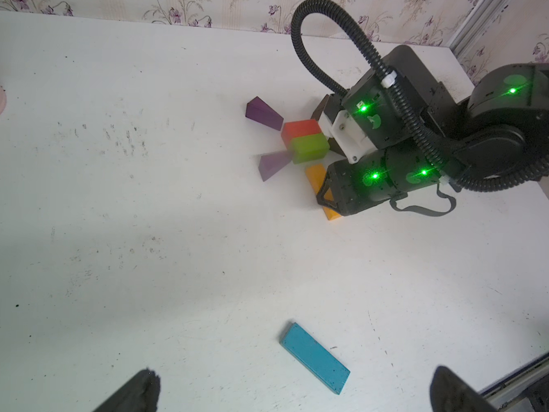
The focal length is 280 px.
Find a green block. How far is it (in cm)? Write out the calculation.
Position in the image: (308, 146)
Edge pixels: (292, 151), (328, 144)
Apparent size = sqrt((328 - 292)**2 + (151 - 144)**2) = 37 px
True size ~ 6.3 cm
Distance = focal length * true size / apparent size = 280 * 6.3 / 37 = 47.7 cm
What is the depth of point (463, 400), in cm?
7.8
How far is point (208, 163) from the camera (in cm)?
42.0
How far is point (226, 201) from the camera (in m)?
0.403
